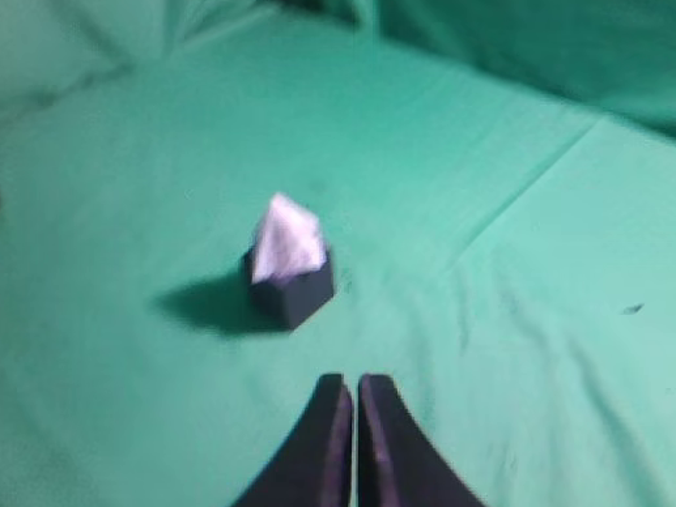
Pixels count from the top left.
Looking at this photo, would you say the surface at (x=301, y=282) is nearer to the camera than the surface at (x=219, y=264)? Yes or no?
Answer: Yes
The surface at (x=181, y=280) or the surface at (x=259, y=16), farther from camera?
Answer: The surface at (x=259, y=16)
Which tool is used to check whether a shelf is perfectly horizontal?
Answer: A spirit level
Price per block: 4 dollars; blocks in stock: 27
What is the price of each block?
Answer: 4 dollars
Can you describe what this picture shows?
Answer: A pale pink pointed piece sits on top of a dark block on a green cloth, with the dark tips of a gripper at the bottom edge.
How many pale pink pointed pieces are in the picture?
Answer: Just one
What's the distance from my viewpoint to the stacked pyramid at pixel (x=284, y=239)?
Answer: 55.1 cm
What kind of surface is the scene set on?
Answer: A wrinkled green cloth
